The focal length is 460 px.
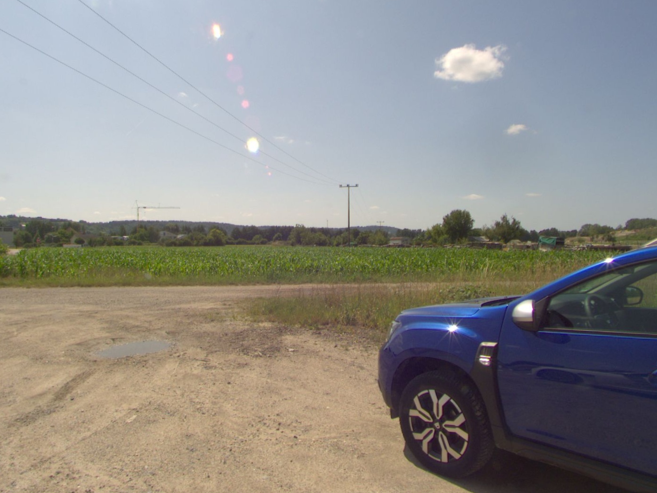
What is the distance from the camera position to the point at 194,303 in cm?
1169

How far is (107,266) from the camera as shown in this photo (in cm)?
2079

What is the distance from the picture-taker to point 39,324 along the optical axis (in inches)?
331

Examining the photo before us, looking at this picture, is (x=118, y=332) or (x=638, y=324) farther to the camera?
(x=118, y=332)

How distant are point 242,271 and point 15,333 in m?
12.1

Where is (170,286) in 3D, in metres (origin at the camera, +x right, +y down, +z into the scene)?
(-5.39, 1.30, 15.39)

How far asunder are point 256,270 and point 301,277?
2.02 m

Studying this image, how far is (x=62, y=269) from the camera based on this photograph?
19039 millimetres

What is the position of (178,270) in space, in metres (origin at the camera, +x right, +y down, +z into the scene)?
(-6.14, 0.94, 18.44)

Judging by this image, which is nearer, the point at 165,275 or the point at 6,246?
the point at 165,275

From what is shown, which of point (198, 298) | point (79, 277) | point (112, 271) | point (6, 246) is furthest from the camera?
point (6, 246)

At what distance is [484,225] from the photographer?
80.1m

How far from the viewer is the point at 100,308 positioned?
10654 mm

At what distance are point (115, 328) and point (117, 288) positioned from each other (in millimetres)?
7075

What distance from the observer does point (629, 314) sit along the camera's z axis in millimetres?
3821

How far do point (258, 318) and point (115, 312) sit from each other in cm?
327

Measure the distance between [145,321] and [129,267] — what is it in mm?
12736

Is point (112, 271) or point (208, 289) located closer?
point (208, 289)

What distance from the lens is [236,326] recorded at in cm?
880

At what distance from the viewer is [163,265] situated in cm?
2011

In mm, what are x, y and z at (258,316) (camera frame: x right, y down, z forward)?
(-1494, 1418, 9612)

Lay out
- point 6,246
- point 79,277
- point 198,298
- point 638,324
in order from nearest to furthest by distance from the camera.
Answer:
point 638,324
point 198,298
point 79,277
point 6,246

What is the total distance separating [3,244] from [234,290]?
25.6 meters
